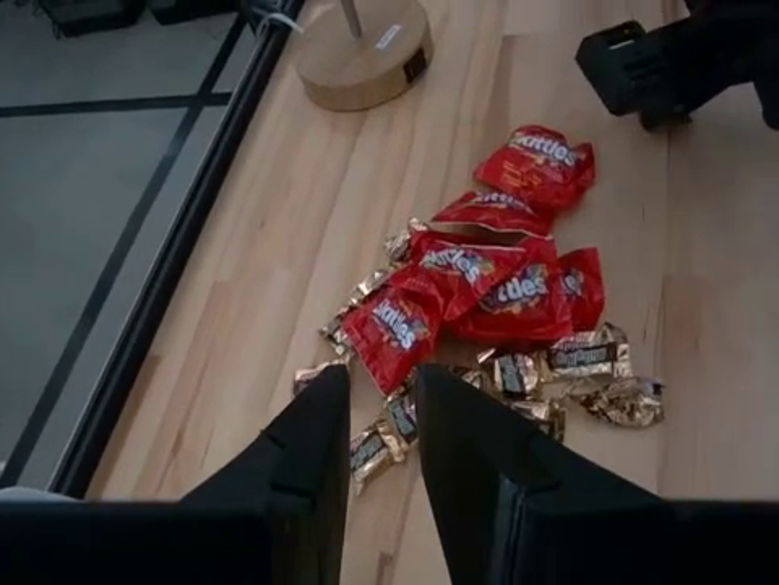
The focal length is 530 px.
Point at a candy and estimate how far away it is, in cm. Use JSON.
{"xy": [537, 169], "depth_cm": 40.2}
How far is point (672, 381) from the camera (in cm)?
31.7
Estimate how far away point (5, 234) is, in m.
2.091
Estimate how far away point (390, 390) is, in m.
0.337
